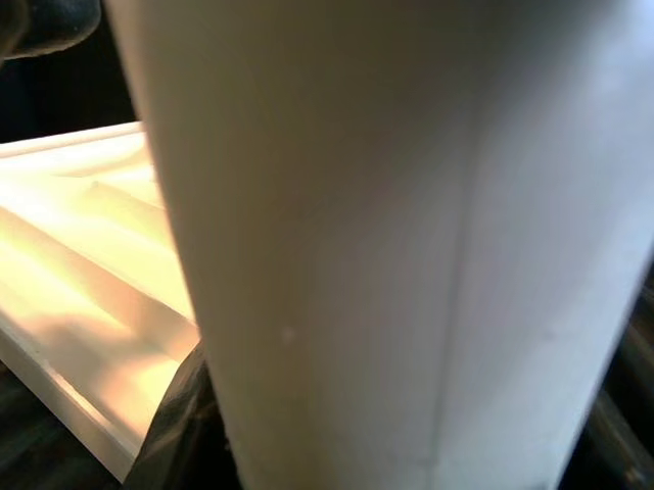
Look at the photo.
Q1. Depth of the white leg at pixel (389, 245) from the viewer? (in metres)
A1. approx. 0.048 metres

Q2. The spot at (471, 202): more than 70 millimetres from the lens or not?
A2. nope

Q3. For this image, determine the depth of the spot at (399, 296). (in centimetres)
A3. approx. 5.0 centimetres

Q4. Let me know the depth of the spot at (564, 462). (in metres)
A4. approx. 0.062 metres

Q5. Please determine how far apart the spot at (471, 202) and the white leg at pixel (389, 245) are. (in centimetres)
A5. approx. 1.0 centimetres

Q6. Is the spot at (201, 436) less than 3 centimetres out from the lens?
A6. nope

